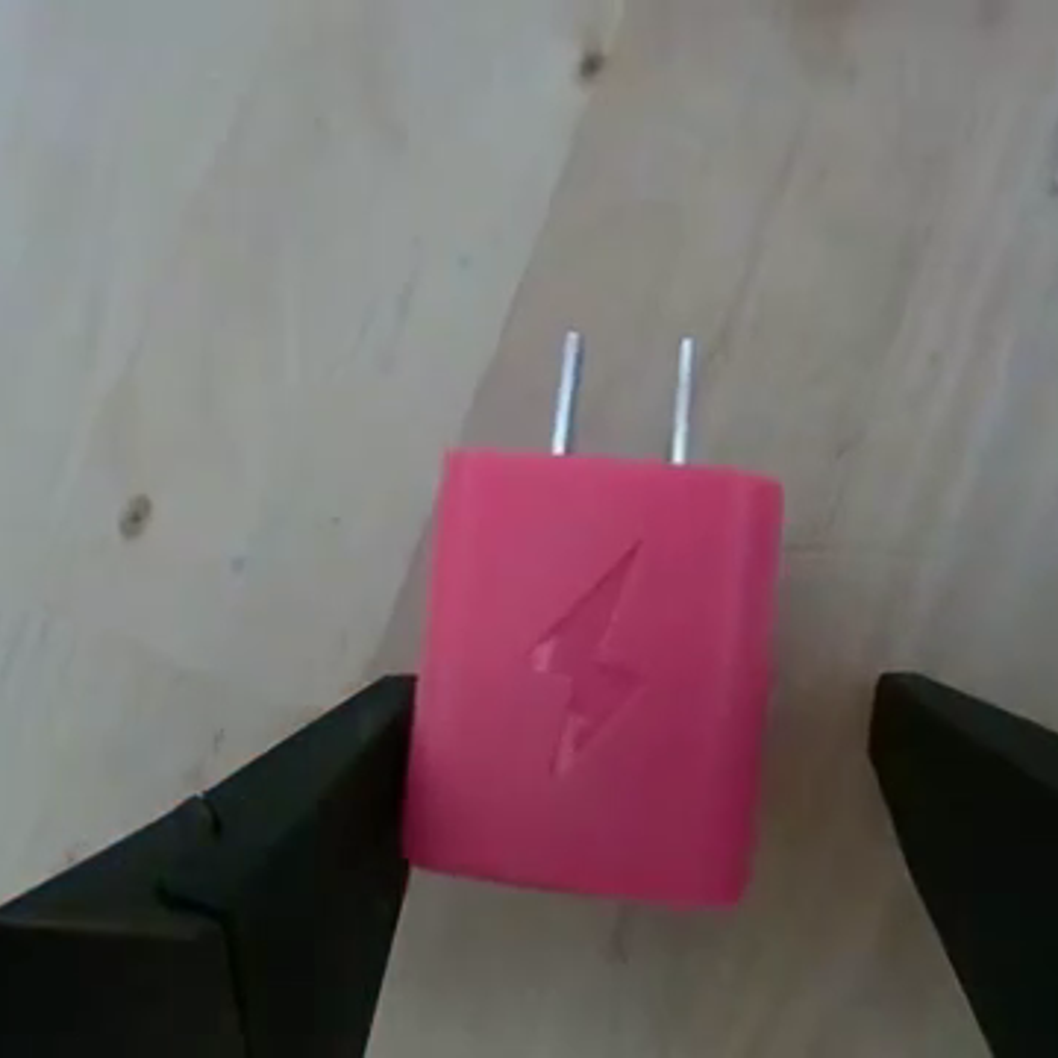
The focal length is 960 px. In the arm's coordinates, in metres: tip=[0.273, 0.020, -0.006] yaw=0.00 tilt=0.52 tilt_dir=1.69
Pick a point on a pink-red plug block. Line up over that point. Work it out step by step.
Pink-red plug block: at (595, 674)
Going straight down, the gripper lands at: (645, 706)
Offset right in the picture ≈ -0.004 m
Offset up in the picture ≈ 0.003 m
Picture right, in the arm's axes = (cos(yaw), sin(yaw)) = (cos(0.00), sin(0.00)) = (1.000, 0.000)
Picture up, in the arm's axes = (-sin(yaw), cos(yaw)) = (0.000, 1.000)
Move = offset right × picture right + offset up × picture up = -0.004 × (1.000, 0.000) + 0.003 × (0.000, 1.000) = (-0.004, 0.003) m
New position = tip + move = (0.273, 0.020) + (-0.004, 0.003) = (0.269, 0.023) m
Length of the move = √((-0.004)² + 0.003²) = 0.005 m
Lined up already (within 0.02 m)? 0.005 < 0.02, so yes
